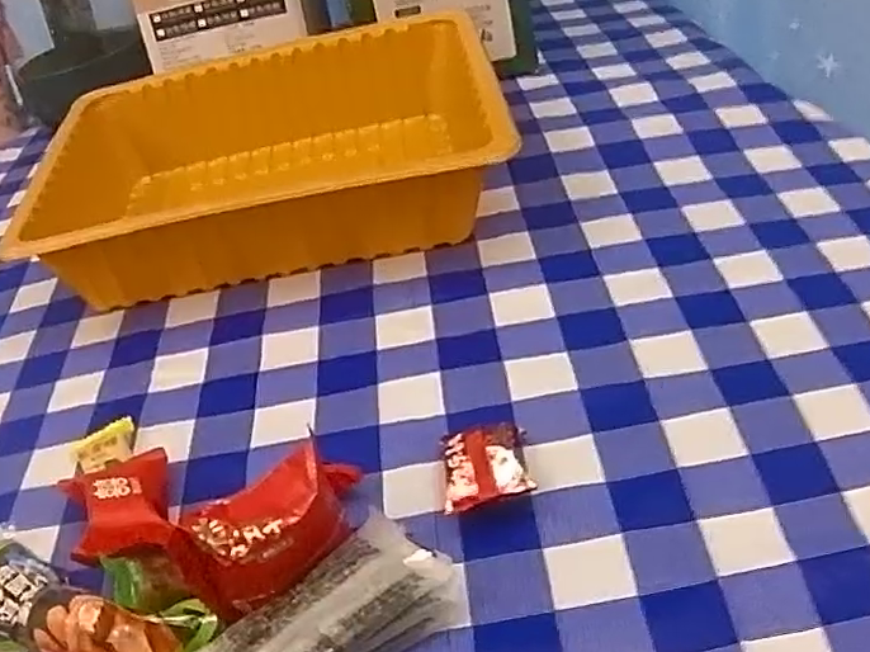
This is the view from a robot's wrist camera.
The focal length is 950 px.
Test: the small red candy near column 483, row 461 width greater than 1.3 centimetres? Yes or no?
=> Yes
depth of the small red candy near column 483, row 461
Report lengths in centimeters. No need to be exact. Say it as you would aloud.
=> Thirty-five centimetres
